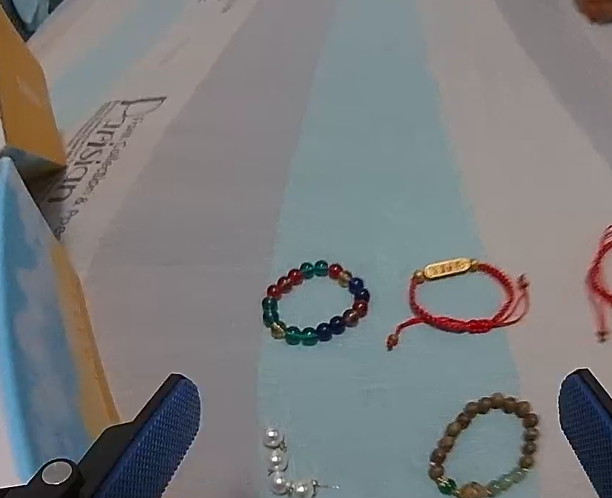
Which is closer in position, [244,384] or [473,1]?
[244,384]

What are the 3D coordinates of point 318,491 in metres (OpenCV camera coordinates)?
(0.002, 0.121, 0.202)

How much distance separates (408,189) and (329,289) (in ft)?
0.372

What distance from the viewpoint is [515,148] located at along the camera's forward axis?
0.374 metres

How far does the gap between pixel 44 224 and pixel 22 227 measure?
5.1 cm

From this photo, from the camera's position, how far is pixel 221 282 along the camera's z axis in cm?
29.9

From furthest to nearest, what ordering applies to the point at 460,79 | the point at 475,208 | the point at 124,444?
the point at 460,79 > the point at 475,208 > the point at 124,444

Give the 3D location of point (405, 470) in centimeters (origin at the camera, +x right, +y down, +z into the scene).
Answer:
(4.7, 11.2, 20.3)

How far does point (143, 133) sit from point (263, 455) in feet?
1.209

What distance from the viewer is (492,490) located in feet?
0.608

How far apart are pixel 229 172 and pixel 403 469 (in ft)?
0.911

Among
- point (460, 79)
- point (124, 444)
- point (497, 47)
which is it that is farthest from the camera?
point (497, 47)

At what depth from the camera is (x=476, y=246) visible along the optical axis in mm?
294

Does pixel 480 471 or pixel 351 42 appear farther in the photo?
pixel 351 42

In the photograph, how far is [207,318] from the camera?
28.0 centimetres

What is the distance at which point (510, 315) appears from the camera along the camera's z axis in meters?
0.250

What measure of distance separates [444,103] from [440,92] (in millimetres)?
23

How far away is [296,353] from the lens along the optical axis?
0.839 ft

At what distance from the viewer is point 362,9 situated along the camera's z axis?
651 mm

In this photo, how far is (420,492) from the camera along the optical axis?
0.195m

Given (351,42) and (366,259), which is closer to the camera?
(366,259)

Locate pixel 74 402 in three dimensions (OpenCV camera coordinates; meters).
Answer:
(-0.113, 0.071, 0.185)

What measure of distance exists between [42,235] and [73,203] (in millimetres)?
144
